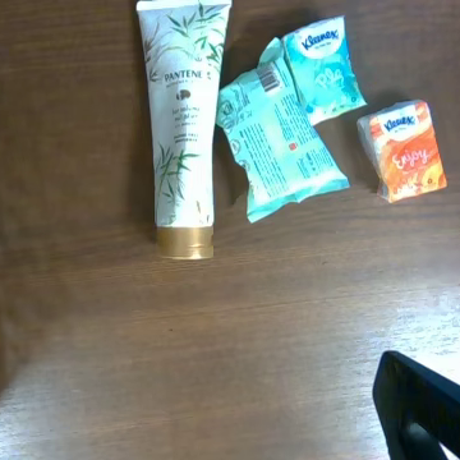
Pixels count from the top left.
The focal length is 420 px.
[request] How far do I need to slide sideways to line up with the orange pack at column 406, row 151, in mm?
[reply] My estimate is 192mm right.
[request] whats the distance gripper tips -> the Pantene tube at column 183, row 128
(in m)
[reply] It's 0.252m.
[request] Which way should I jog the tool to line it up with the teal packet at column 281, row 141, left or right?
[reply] It's right for the teal packet at column 281, row 141.
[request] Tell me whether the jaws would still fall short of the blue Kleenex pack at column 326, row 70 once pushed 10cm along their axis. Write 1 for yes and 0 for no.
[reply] 1
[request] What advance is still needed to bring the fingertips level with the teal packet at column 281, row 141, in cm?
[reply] 25.3cm along the approach axis.
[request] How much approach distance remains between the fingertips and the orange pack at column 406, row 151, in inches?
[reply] Still 10.3in.
